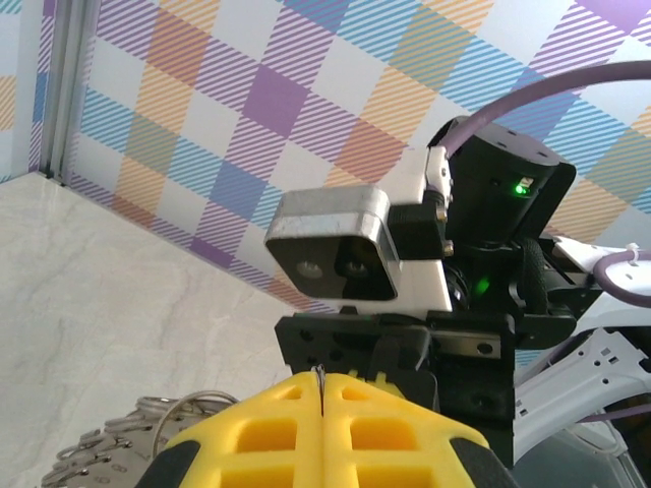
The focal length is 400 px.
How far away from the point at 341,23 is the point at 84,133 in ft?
1.657

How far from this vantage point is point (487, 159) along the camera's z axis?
19.1 centimetres

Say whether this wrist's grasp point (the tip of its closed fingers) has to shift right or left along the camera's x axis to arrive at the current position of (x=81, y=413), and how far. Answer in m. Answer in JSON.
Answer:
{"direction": "left", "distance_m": 0.261}

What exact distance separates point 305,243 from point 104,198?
78.5 cm

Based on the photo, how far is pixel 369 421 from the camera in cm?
7.1

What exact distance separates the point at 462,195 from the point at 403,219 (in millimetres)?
83

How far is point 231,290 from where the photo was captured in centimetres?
69.8

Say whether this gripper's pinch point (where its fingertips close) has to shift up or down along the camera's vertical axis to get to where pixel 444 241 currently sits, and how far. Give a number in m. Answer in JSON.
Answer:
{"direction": "up", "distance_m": 0.037}

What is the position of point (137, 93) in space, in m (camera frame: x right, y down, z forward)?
(-0.314, -0.263, 0.683)

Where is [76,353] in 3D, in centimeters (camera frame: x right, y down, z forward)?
(-29.6, 13.2, 48.2)

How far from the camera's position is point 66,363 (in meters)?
0.467

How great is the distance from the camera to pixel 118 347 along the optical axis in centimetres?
51.5

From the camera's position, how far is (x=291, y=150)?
2.239 feet

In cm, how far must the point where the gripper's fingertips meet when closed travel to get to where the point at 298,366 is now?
10.0

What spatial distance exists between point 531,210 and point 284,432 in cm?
19.4

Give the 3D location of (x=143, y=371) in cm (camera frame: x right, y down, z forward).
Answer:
(-22.3, 16.0, 50.4)

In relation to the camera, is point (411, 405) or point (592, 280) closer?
point (411, 405)

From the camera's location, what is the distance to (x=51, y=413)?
1.374 feet

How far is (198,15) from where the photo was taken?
611 millimetres

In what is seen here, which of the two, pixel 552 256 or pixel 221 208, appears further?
pixel 221 208

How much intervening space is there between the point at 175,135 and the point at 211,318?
1.087 feet

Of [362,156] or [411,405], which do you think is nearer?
[411,405]

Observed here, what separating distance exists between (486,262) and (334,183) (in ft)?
1.615

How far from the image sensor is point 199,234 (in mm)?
789

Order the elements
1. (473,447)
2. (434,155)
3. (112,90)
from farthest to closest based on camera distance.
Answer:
(112,90)
(434,155)
(473,447)

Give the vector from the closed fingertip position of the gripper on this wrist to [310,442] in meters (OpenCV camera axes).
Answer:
(-0.002, -0.004, -0.030)

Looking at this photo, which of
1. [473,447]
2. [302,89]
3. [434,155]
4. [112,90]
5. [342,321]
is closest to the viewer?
[473,447]
